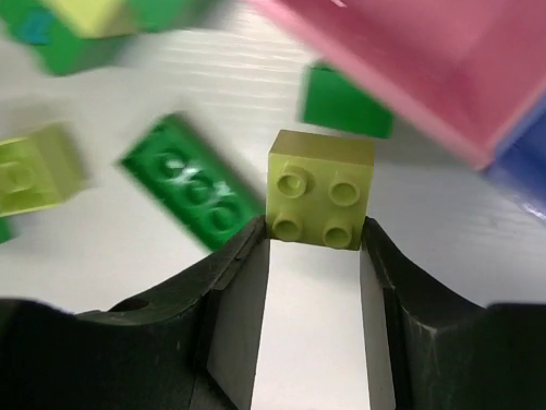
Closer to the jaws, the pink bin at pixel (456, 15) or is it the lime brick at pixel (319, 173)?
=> the lime brick
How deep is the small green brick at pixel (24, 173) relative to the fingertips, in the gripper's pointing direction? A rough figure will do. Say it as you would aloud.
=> three centimetres
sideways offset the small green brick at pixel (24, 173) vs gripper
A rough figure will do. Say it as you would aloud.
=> twelve centimetres left
